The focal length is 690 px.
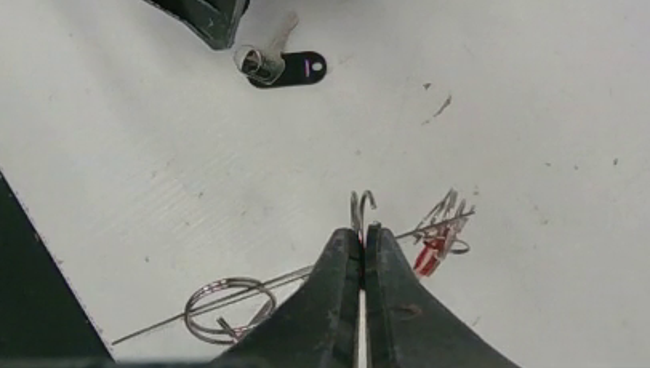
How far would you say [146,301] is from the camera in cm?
38.5

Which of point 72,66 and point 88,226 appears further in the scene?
point 72,66

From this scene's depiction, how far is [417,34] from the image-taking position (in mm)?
431

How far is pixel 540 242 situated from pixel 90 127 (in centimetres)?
27.1

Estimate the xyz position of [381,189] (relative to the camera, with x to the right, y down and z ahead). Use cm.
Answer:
(3.4, 0.3, 40.2)

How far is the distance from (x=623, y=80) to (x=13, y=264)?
1.233ft

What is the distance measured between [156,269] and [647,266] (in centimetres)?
27.9

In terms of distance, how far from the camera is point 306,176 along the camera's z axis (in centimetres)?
40.4

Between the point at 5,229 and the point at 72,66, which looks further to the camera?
the point at 72,66

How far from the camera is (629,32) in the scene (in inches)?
16.94

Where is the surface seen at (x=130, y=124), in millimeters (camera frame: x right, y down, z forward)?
(-114, -36, 415)

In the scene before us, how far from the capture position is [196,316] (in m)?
0.382

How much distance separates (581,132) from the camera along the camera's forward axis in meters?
0.411

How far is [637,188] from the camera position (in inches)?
15.78

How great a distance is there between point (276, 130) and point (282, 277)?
0.287 feet

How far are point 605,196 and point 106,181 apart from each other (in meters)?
0.291

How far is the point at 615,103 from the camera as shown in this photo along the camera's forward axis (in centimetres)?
41.6

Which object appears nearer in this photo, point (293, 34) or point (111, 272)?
point (111, 272)

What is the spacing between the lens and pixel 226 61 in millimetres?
426

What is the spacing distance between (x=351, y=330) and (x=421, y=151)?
0.322m

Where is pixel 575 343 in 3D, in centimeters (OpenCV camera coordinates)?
(13.9, 8.8, 37.6)
